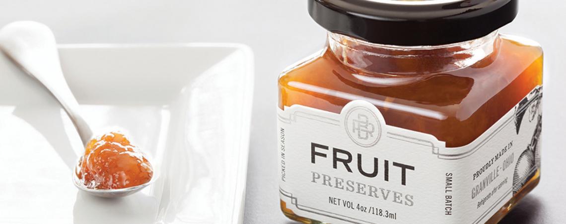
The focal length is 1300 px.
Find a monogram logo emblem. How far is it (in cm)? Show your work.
Position in the image: (363, 126)
Opposite edges: (351, 108), (374, 145)
Size in the image = √((374 - 351)² + (145 - 108)²) = 44 px
Real size ≈ 1.1 cm
Distance = focal length × real size / size in the image = 1300 × 1.1 / 44 = 32.5 cm
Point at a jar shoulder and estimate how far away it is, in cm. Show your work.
Position in the image: (423, 94)
Opposite edges: (281, 94), (541, 82)
Size in the image = √((541 - 281)² + (94 - 82)²) = 260 px
Real size ≈ 6.7 cm
Distance = focal length × real size / size in the image = 1300 × 6.7 / 260 = 33.5 cm
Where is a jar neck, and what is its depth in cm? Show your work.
Position in the image: (411, 54)
Opposite edges: (335, 54), (496, 53)
Size in the image = √((496 - 335)² + (54 - 53)²) = 161 px
Real size ≈ 4.2 cm
Distance = focal length × real size / size in the image = 1300 × 4.2 / 161 = 33.9 cm
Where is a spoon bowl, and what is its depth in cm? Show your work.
Position in the image: (109, 190)
Opposite edges: (72, 181), (154, 181)
Size in the image = 154 - 72 = 82 px
Real size ≈ 2.4 cm
Distance = focal length × real size / size in the image = 1300 × 2.4 / 82 = 38.0 cm
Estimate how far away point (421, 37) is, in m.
0.321
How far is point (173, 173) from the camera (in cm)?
39.2
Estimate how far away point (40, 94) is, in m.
0.450
